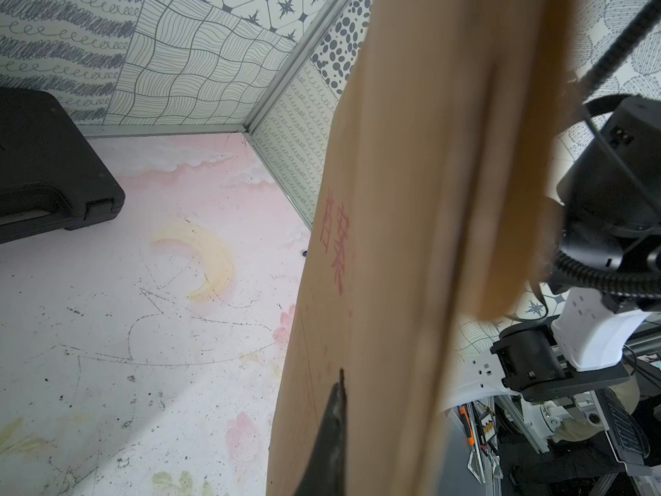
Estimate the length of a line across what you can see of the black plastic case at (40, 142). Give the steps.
Actual size ≈ 20.2 cm
Edges: (40, 91), (40, 232)
Size in the image = 232 − 91 = 141 px
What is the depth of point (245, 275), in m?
0.582
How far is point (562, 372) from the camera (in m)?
0.368
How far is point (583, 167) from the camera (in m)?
0.177
